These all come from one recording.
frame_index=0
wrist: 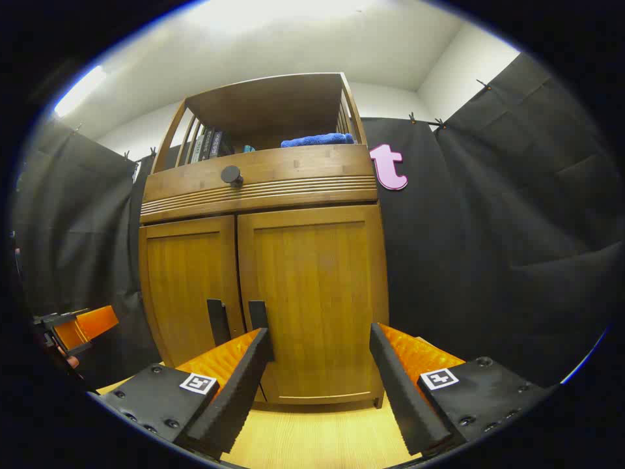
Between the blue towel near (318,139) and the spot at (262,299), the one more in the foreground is the spot at (262,299).
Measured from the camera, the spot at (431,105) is 1150 mm away.
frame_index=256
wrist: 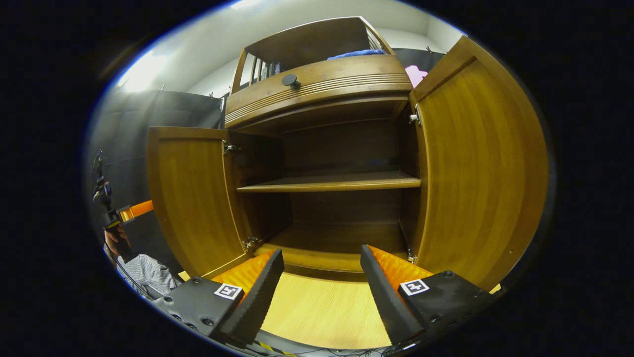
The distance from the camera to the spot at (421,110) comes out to 80 mm.
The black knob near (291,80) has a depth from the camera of 106 mm.
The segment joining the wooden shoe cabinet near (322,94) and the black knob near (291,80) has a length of 31 mm.
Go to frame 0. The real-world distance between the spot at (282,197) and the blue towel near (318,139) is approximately 193 mm.
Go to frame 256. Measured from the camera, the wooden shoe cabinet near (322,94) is 110 mm away.
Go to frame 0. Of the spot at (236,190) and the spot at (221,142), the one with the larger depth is the spot at (221,142).
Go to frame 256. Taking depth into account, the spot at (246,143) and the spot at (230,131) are 31 mm apart.
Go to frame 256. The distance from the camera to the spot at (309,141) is 258 mm.
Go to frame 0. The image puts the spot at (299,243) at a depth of 386 mm.
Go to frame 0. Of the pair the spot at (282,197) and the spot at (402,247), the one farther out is the spot at (402,247).
